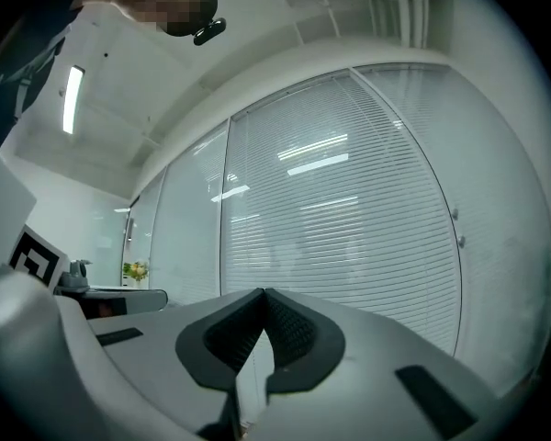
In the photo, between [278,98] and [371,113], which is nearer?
[371,113]

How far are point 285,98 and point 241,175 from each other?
1.889 feet

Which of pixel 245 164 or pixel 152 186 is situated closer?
pixel 245 164

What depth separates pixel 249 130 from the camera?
0.748 metres

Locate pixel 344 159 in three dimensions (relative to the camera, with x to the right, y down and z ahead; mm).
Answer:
(269, -234, 478)

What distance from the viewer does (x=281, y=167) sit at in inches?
23.25

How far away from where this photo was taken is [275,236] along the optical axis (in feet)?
1.750

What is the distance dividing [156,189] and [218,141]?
0.911m

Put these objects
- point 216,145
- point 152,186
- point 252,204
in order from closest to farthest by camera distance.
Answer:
point 252,204
point 216,145
point 152,186

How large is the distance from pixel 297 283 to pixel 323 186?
360 mm

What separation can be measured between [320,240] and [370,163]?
341mm

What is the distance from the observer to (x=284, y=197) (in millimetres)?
552

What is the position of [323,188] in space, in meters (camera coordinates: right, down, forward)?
(0.179, -0.117, 0.492)

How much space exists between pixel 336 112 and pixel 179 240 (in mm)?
1145

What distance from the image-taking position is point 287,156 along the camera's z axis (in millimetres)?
589

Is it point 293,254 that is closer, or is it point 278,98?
point 293,254

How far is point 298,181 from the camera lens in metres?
0.540

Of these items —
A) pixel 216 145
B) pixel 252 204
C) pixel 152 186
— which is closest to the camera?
pixel 252 204

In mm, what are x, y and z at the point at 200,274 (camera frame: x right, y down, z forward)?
(-390, 284, 648)

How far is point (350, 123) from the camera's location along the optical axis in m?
0.492

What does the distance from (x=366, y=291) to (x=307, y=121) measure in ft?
2.468

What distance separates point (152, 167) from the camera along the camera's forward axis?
1.359 m

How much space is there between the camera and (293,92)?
68.0 centimetres
